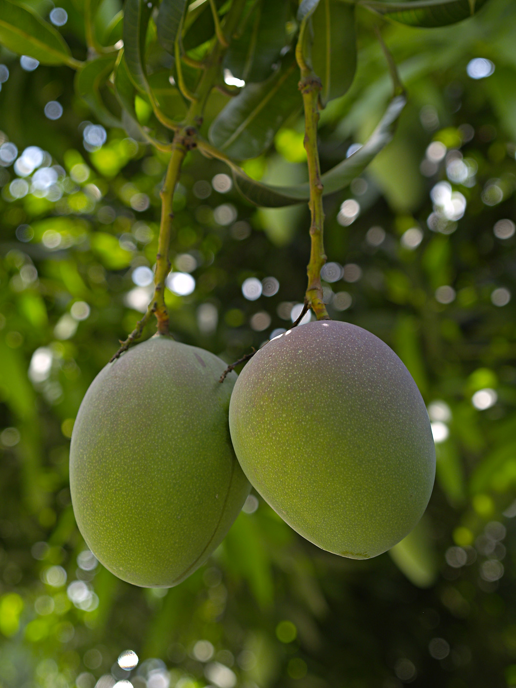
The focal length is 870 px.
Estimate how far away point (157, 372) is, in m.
0.39
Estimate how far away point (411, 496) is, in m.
0.35
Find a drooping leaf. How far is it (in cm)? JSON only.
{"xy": [328, 178], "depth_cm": 45.0}
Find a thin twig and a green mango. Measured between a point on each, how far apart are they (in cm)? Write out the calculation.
Thin twig: pixel (314, 176), depth ≈ 36.9 cm
Green mango: pixel (155, 463), depth ≈ 36.7 cm
Difference in the image plane ≈ 13.9 cm
Depth difference = 36.9 - 36.7 = 0.2 cm
Total distance = √(difference in the image plane² + depth difference²) = √(13.9² + 0.2²) = 13.9 cm
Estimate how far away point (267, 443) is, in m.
0.35
